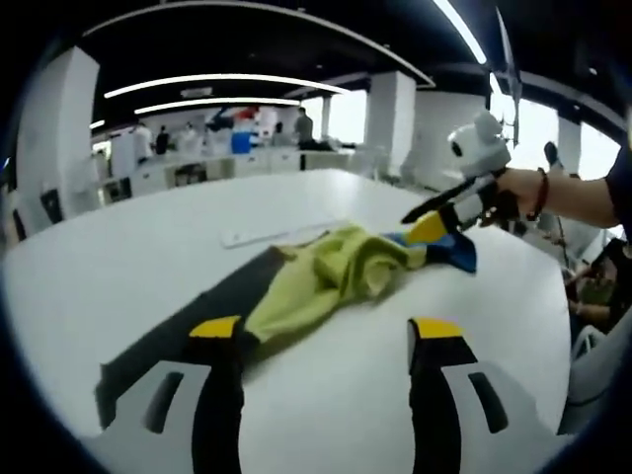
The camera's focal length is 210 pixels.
point x=243, y=86 depth estimate: 4.41 meters
distance camera to point x=374, y=114: 3.74 meters
front-most of point x=500, y=216, point x=430, y=88: point x=500, y=216
point x=310, y=188 camera range: 0.75 meters
range to point x=185, y=175: 3.53 meters
